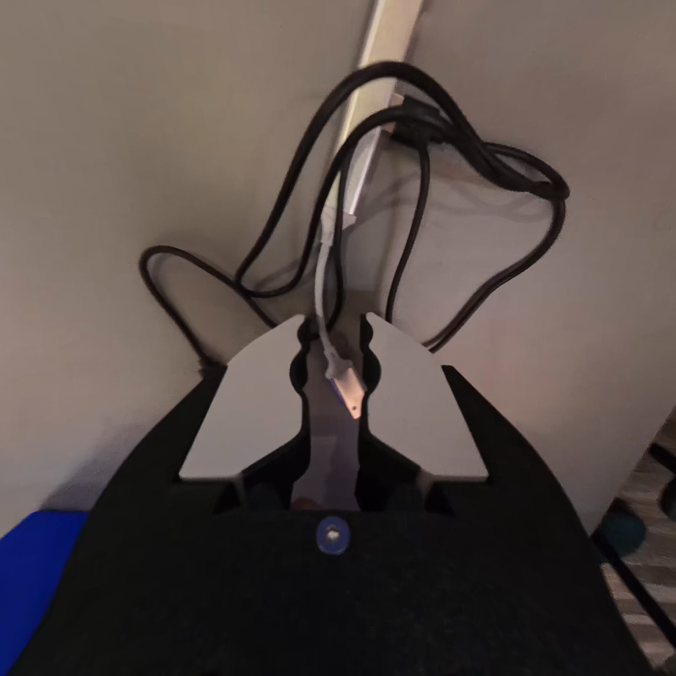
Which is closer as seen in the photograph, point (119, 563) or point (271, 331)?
point (119, 563)

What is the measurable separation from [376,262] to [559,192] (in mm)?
79

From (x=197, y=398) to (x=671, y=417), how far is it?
1.272ft

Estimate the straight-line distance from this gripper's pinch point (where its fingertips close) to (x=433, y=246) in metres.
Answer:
0.06

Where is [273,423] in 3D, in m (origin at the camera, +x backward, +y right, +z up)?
(-0.074, -0.017, -0.022)

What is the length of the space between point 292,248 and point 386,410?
0.297ft

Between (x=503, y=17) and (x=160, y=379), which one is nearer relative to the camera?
(x=503, y=17)

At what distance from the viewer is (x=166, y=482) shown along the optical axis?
0.06m

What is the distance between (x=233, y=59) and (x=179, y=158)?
0.04m

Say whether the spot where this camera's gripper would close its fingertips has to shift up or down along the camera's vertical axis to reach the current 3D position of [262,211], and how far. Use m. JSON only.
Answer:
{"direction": "up", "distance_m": 0.048}

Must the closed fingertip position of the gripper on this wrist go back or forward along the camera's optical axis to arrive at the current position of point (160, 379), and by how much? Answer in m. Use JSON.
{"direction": "forward", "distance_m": 0.020}

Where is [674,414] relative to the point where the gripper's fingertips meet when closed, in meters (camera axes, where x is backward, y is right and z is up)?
(-0.107, 0.298, -0.077)

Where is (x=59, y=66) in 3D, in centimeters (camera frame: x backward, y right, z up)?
(-10.9, -10.7, 10.4)

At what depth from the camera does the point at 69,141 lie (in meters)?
0.12

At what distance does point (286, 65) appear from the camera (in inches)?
4.23

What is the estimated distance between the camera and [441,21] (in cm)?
10.2

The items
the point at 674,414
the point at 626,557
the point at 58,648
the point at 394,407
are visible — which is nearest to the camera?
the point at 58,648

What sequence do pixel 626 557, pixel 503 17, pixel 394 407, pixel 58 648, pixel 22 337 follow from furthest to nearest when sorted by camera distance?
pixel 626 557, pixel 22 337, pixel 503 17, pixel 394 407, pixel 58 648

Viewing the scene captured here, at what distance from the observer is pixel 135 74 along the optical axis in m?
0.11

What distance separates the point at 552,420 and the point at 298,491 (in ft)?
0.55

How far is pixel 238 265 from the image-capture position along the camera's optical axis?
5.41 inches

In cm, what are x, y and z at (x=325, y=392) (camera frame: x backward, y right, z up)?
(-16.6, -0.7, -3.2)

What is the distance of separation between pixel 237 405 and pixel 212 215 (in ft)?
0.31

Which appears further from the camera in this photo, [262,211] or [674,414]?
[674,414]

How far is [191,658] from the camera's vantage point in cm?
3.7

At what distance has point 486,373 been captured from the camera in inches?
6.24

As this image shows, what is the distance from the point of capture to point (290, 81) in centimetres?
10.9
